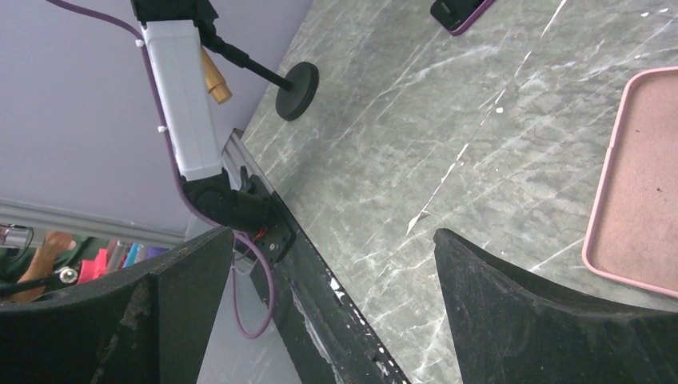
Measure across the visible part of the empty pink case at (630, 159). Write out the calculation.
True size ≈ 14.6 cm
Edge pixels: (630, 79), (630, 284)
Size in pixels = 284 − 79 = 205 px
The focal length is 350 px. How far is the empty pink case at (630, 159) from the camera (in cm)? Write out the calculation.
Distance = focal length × true size ÷ size in pixels = 350 × 14.6 ÷ 205 = 24.9 cm
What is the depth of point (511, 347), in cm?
7.9
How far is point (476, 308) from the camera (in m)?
0.099
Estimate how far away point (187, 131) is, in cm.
43.4
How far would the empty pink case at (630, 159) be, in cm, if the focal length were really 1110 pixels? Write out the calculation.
Distance = focal length × true size ÷ size in pixels = 1110 × 14.6 ÷ 205 = 79.1 cm
